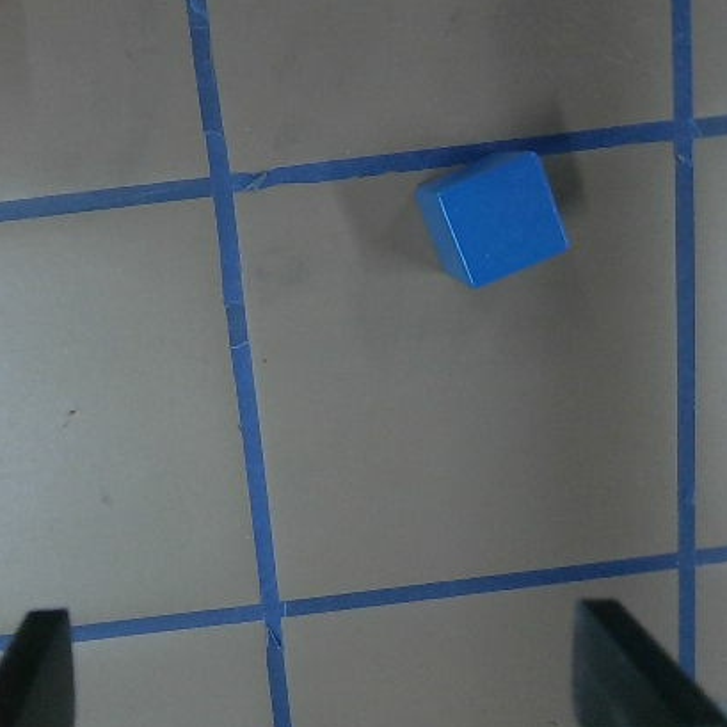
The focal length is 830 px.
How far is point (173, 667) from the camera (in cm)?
47.4
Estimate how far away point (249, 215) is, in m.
0.424
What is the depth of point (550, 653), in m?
0.479
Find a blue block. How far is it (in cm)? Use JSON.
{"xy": [491, 214], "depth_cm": 37.7}
